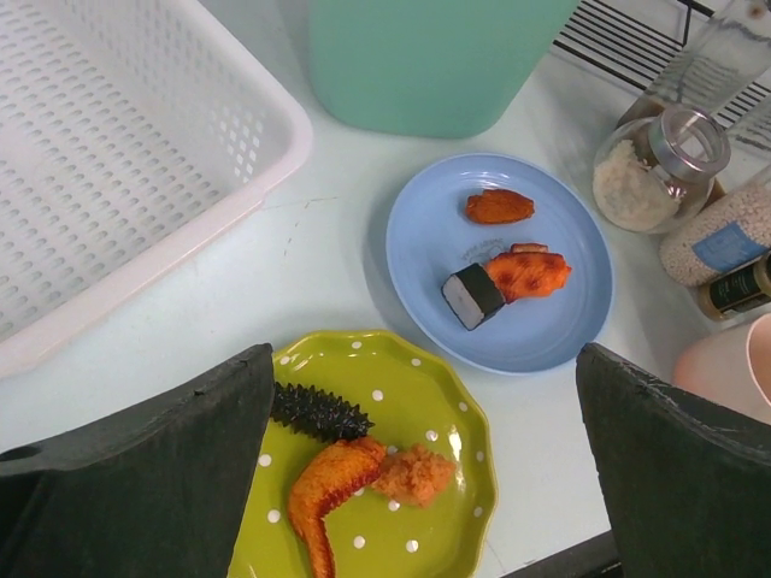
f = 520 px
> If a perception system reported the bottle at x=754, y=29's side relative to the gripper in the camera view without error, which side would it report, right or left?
right
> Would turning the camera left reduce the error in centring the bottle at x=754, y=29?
no
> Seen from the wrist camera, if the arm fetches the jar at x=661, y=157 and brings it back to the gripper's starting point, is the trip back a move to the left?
yes
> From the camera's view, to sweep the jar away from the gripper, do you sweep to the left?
no
